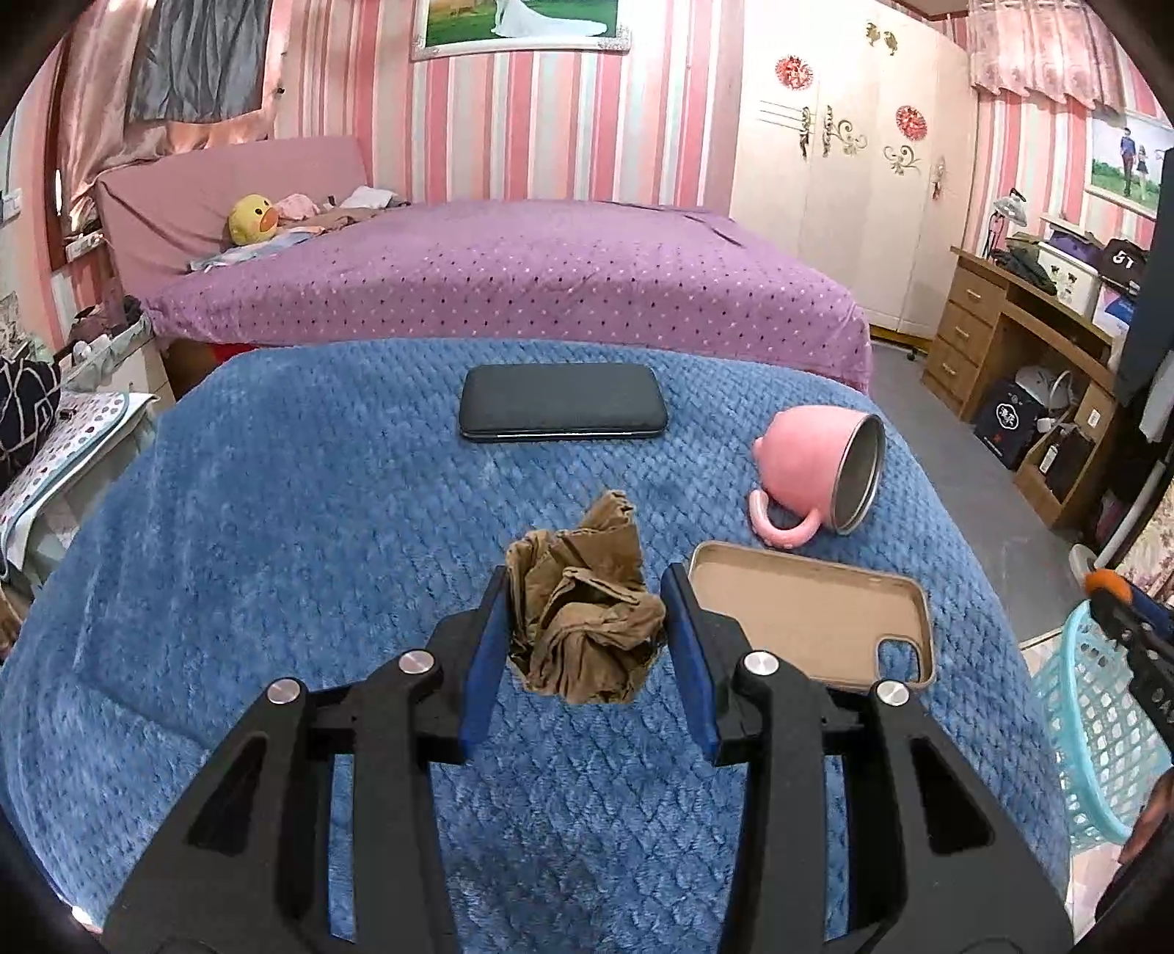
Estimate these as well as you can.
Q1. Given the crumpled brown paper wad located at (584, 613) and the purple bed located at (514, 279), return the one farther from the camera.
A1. purple bed

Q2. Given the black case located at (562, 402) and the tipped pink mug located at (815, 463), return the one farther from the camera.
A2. black case

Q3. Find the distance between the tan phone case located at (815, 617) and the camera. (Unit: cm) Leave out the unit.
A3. 20.8

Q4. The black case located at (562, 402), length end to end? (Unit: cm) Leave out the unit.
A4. 15.4

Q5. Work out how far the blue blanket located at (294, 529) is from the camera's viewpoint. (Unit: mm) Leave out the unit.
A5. 238

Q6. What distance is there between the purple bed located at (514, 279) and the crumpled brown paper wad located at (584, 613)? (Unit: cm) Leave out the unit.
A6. 90.2

